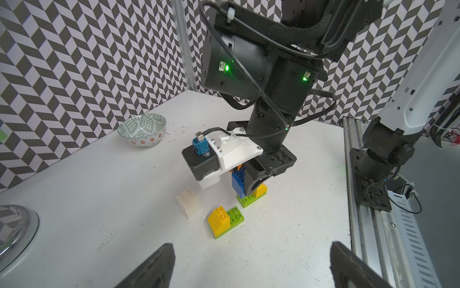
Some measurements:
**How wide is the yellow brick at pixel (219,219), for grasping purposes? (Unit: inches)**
1.5 in, roughly.

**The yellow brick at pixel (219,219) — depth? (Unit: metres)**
The yellow brick at pixel (219,219) sits about 0.282 m away.

